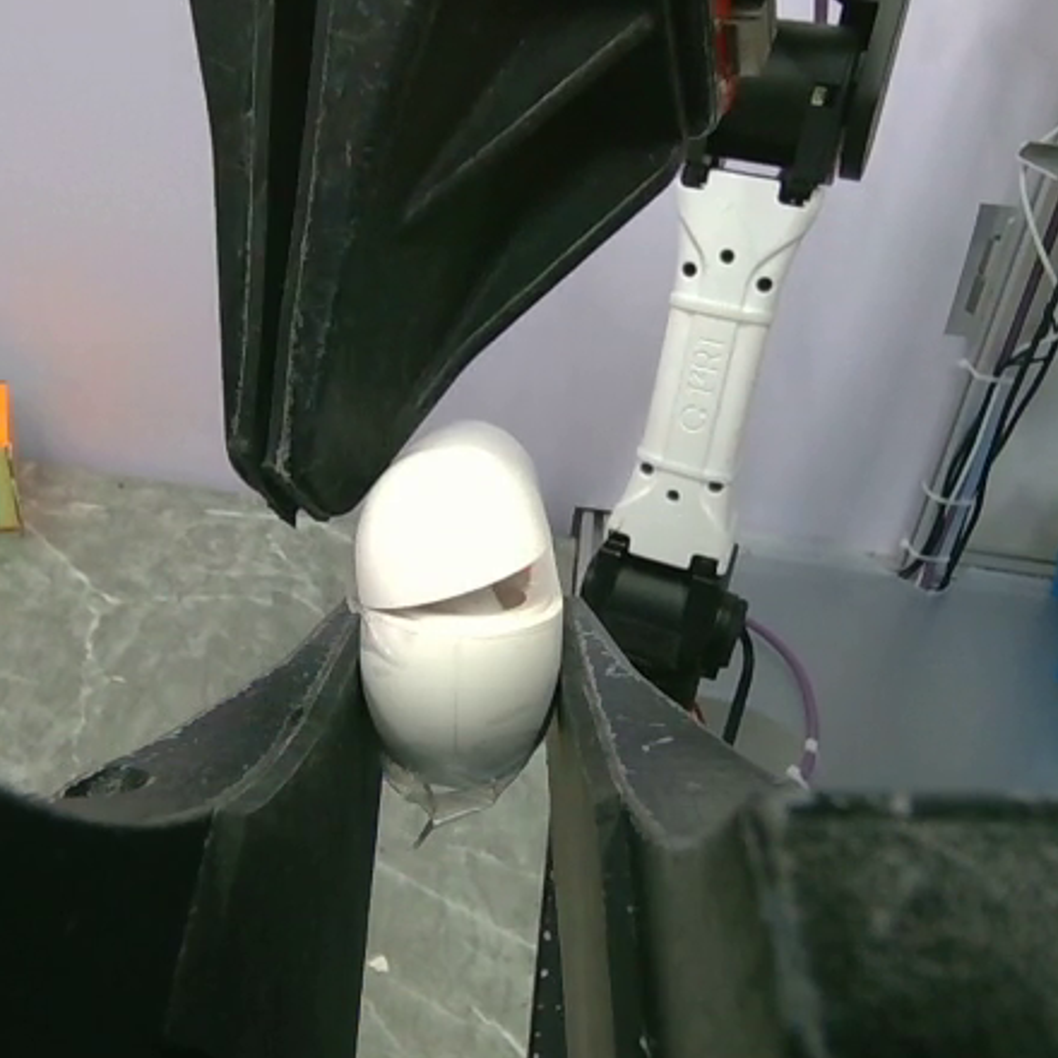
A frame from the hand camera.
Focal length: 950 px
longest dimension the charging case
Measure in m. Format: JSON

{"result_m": 0.046}

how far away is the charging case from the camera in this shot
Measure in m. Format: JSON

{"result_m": 0.107}

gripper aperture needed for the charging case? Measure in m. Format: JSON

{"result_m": 0.024}

